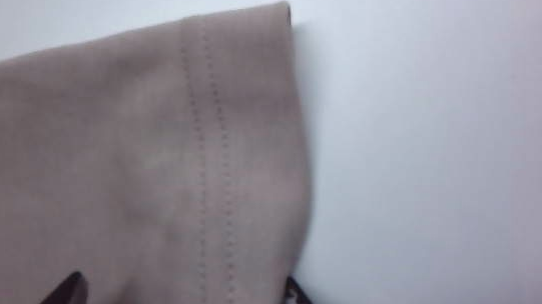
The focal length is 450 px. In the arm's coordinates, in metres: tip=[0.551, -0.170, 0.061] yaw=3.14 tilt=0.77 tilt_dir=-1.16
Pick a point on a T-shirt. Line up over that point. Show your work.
T-shirt: at (216, 193)
Going straight down, the gripper lands at: (195, 283)
Offset right in the picture ≈ 0.005 m
Offset up in the picture ≈ 0.020 m
Picture right, in the arm's axes = (cos(yaw), sin(yaw)) = (cos(3.14), sin(3.14)) = (-1.000, 0.002)
Picture up, in the arm's axes = (-sin(yaw), cos(yaw)) = (-0.002, -1.000)
Move = offset right · picture right + offset up · picture up = 0.005 · (-1.000, 0.002) + 0.020 · (-0.002, -1.000) = (-0.005, -0.020) m
Target = tip + move = (0.551, -0.170) + (-0.005, -0.020) = (0.546, -0.190) m
Length of the move = √((-0.005)² + (-0.020)²) = 0.021 m
Lined up before the move (within 0.02 m)? 0.021 ≥ 0.02, so no
